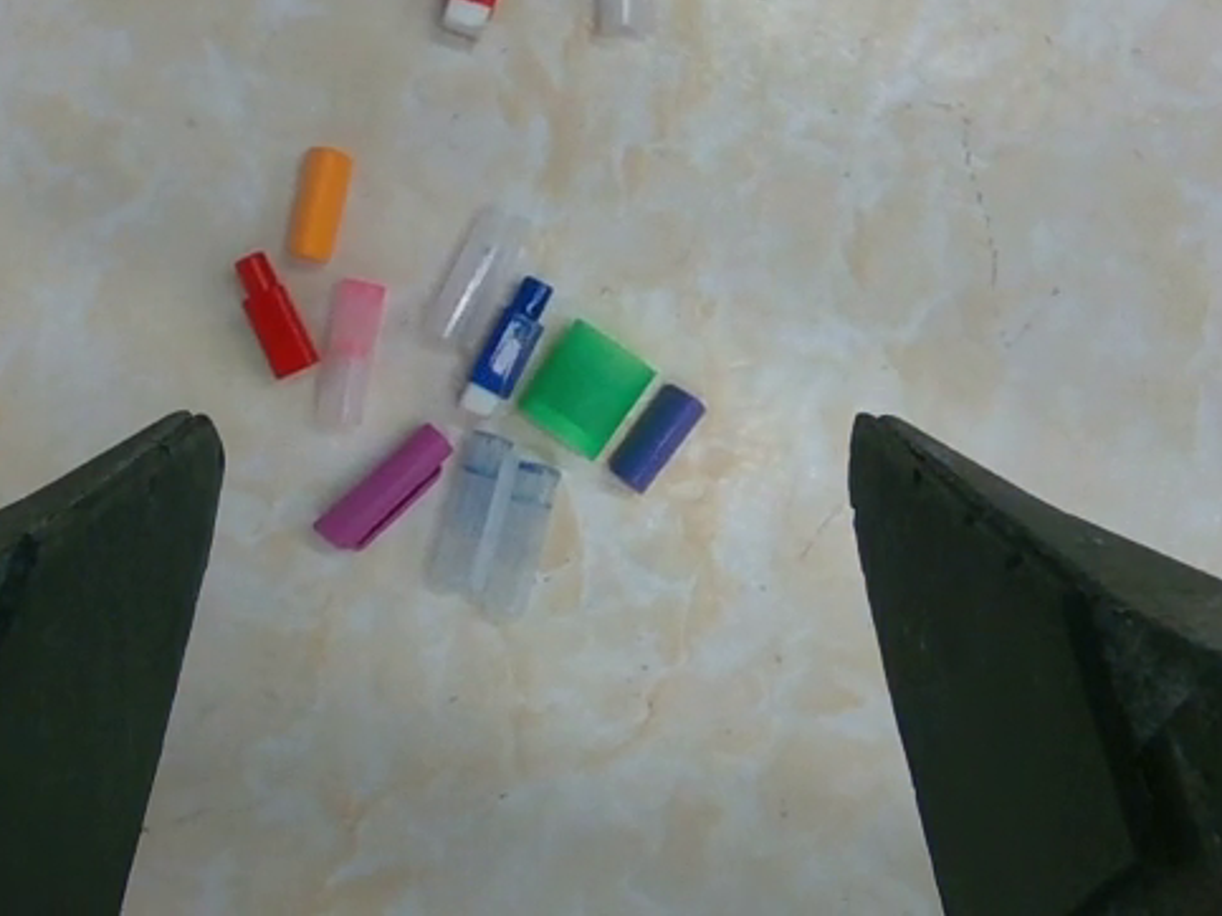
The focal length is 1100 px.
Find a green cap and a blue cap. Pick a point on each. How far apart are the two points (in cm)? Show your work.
Green cap: pixel (583, 390), depth ≈ 29.4 cm
Blue cap: pixel (674, 411), depth ≈ 30.0 cm
Offset in the image plane ≈ 2.6 cm
Depth offset = 30.0 - 29.4 = 0.6 cm
Total distance = √(offset in the image plane² + depth offset²) = √(2.6² + 0.6²) = 2.7 cm
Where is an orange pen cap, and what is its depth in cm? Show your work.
Pixel: (322, 180)
Edges: (308, 258), (331, 146)
Size in the image = √((331 - 308)² + (258 - 146)²) = 114 px
Physical size ≈ 3.1 cm
Distance from the camera = focal length × physical size / size in the image = 1100 × 3.1 / 114 = 29.9 cm
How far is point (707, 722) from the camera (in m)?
0.309
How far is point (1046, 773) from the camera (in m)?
0.093
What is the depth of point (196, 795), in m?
0.297
